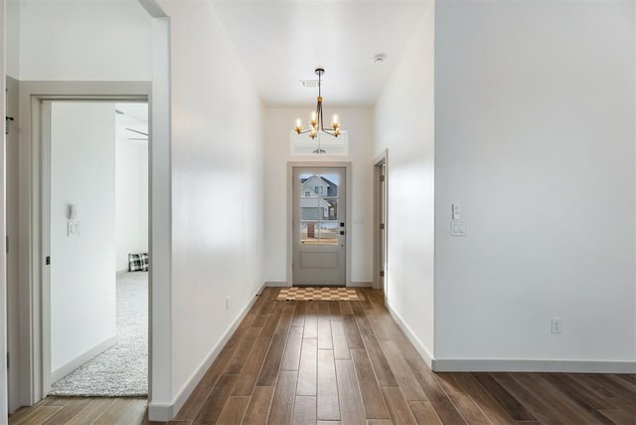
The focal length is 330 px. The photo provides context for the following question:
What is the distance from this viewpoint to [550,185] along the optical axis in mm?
2545

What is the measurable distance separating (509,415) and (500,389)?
1.04 feet

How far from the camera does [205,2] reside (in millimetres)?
2549

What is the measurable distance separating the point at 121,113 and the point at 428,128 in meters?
4.87

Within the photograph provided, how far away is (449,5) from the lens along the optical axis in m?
2.51

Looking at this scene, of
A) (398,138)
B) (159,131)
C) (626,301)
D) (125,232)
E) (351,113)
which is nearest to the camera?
(159,131)

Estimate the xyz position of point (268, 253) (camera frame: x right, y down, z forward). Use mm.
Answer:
(-814, 674, 5406)

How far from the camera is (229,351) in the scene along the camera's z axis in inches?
114

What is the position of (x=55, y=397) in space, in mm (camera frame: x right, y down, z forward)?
(-1784, 1254, 2217)

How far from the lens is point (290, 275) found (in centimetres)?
541

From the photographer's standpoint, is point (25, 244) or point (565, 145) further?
point (565, 145)

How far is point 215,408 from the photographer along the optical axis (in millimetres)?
2049

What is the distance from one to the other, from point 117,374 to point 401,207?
2.96 metres

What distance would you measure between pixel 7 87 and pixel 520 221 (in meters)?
3.71

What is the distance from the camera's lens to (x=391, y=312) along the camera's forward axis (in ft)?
13.0

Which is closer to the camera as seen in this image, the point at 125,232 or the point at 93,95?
the point at 93,95

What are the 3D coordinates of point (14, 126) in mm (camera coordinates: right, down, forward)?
(-1991, -561, 2143)

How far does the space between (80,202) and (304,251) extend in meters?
3.38

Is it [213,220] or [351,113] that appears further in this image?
[351,113]

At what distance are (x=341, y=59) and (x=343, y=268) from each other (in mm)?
3212

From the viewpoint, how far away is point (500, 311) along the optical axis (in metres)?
2.54

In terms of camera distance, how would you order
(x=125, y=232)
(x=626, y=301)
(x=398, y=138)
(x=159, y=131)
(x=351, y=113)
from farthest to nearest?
1. (x=125, y=232)
2. (x=351, y=113)
3. (x=398, y=138)
4. (x=626, y=301)
5. (x=159, y=131)

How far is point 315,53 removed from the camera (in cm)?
347
